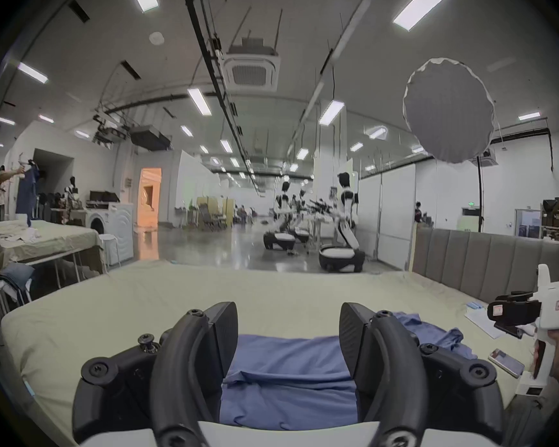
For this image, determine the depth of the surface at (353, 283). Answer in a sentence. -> The surface at (353, 283) is at a depth of 962 mm.
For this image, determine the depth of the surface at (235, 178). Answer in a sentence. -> The surface at (235, 178) is at a depth of 8524 mm.
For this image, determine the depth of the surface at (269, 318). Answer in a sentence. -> The surface at (269, 318) is at a depth of 575 mm.
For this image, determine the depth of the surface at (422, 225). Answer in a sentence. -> The surface at (422, 225) is at a depth of 1109 mm.
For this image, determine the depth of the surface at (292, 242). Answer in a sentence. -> The surface at (292, 242) is at a depth of 4074 mm.
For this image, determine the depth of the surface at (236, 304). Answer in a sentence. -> The surface at (236, 304) is at a depth of 656 mm.
